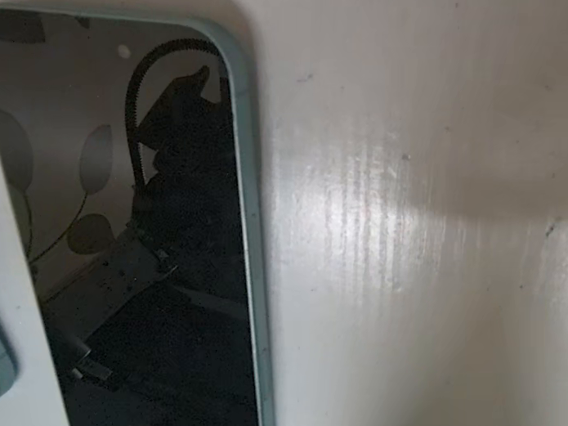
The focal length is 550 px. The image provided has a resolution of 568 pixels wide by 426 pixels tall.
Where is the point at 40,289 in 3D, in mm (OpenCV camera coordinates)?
(-69, 21, 193)

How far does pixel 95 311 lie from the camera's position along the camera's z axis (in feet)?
0.615

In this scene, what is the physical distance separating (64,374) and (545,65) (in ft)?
0.572

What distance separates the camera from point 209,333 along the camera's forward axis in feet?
0.567

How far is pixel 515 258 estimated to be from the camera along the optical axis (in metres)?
0.134

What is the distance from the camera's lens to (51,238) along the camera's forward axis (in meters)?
0.182

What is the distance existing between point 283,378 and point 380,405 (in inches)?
1.24

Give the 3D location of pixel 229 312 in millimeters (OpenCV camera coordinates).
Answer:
(-13, 26, 167)

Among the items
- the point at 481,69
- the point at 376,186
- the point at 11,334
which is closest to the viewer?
the point at 481,69

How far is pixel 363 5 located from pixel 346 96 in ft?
0.070

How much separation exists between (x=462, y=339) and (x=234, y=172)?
7.5cm

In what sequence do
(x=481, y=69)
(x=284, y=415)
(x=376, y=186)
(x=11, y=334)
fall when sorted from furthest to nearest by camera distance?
(x=11, y=334)
(x=284, y=415)
(x=376, y=186)
(x=481, y=69)

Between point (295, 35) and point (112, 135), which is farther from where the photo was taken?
point (112, 135)

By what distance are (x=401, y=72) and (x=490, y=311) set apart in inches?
2.56

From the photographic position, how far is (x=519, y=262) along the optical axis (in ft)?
0.440

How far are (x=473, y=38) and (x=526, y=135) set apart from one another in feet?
0.082

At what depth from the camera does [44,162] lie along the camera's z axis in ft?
0.563

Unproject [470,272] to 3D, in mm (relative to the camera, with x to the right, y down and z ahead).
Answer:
(50, 15, 141)

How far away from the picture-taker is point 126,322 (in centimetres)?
18.5

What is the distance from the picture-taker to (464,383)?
15.4cm

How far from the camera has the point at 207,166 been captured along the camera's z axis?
151 mm

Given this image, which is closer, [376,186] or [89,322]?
[376,186]
